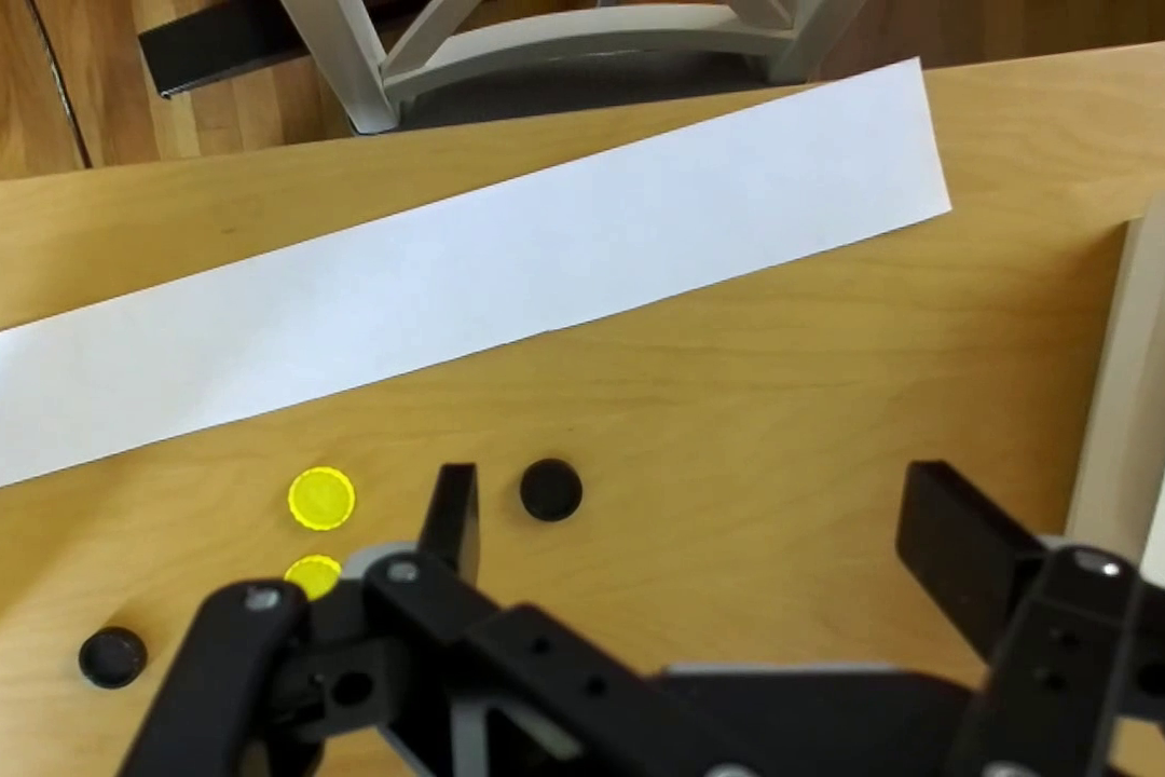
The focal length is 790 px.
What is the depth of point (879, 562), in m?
0.416
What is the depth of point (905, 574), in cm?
41.8
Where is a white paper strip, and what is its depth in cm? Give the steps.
Pixel: (806, 174)
Opposite edges: (362, 224), (406, 371)
Span in the image = √((406 − 362)² + (371 − 224)²) = 153 px
True span ≈ 7.4 cm
Depth = focal length × true span / span in the image = 790 × 7.4 / 153 = 38.2 cm
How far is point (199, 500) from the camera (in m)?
0.401
